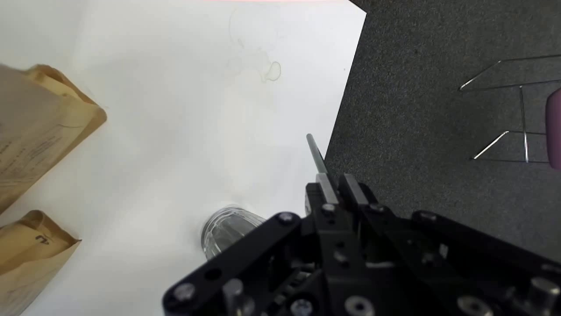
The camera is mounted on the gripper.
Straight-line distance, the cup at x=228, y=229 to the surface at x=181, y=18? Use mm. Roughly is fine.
198
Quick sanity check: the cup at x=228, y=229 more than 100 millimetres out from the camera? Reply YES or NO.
YES.
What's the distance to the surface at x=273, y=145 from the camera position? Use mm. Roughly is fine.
341
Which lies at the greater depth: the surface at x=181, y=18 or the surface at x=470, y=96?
surface at x=470, y=96
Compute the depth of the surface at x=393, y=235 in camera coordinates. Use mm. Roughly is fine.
102
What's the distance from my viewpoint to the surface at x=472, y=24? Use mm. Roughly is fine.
1695
